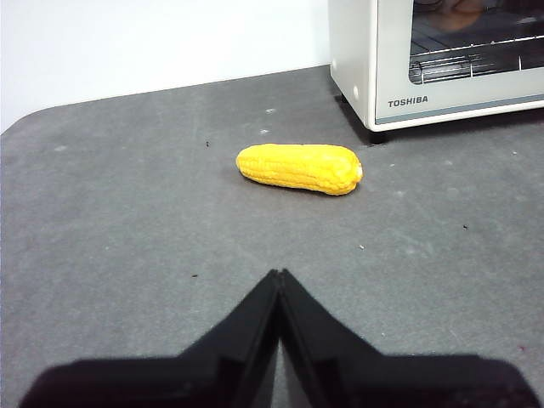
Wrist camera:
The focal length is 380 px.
Taken left-right from the claw, the yellow ridged corn cob is located 44 millimetres right.
The approach depth from the fingertips to the yellow ridged corn cob is about 226 millimetres.
